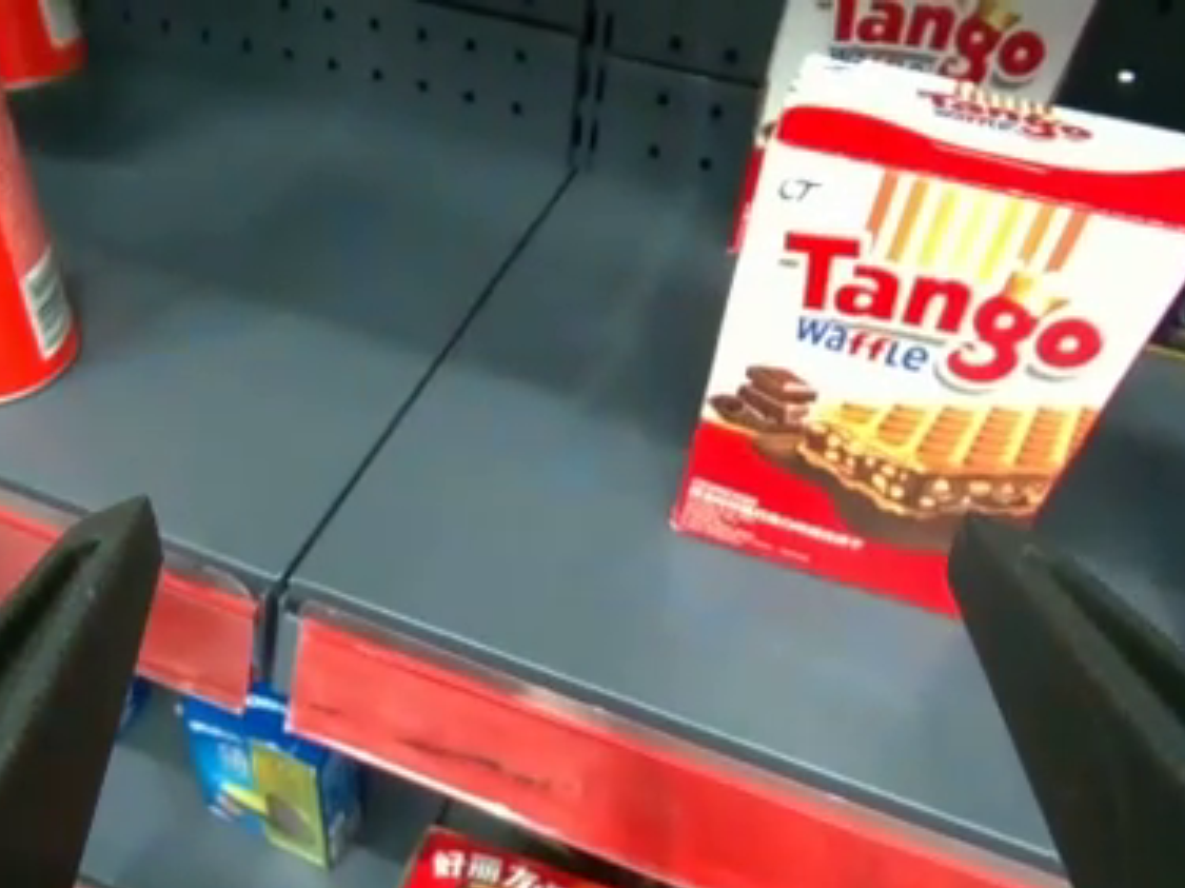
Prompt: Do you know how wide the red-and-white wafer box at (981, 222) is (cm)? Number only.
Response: 9.7

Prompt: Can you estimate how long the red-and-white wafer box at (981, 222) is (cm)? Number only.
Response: 14.5

